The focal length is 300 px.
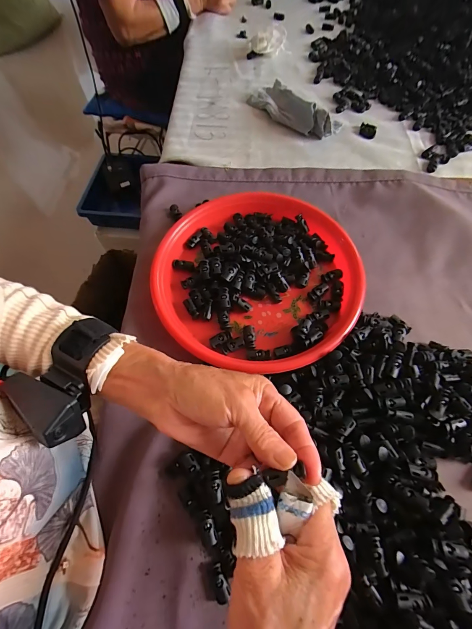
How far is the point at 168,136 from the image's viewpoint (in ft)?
1.765

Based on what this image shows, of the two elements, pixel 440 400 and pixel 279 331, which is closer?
pixel 440 400

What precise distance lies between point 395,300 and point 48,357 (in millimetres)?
386

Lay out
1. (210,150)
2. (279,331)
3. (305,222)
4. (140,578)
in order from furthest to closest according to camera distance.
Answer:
(210,150), (305,222), (279,331), (140,578)

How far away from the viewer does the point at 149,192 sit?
0.477 m

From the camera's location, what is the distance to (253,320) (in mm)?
373

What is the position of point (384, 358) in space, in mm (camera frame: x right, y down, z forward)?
(156, 47, 318)

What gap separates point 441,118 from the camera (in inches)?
20.98

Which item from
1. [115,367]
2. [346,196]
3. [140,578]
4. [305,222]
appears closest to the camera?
[115,367]

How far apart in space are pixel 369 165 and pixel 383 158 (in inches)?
1.42

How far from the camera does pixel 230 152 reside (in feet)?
1.699

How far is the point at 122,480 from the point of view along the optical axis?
0.294 meters

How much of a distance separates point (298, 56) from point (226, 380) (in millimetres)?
755

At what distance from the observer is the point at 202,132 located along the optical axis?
545 mm

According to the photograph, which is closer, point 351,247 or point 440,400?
point 440,400

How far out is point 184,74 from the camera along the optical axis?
2.079ft

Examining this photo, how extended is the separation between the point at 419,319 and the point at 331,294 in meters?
0.113

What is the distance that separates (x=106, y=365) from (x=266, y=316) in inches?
7.94

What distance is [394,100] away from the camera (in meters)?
0.563

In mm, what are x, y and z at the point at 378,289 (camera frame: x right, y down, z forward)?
(184, -32, 390)

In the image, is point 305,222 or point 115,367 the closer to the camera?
point 115,367

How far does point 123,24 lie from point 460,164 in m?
0.820

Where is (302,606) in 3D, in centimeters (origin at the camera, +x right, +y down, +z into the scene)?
(3.4, 15.1, 15.6)
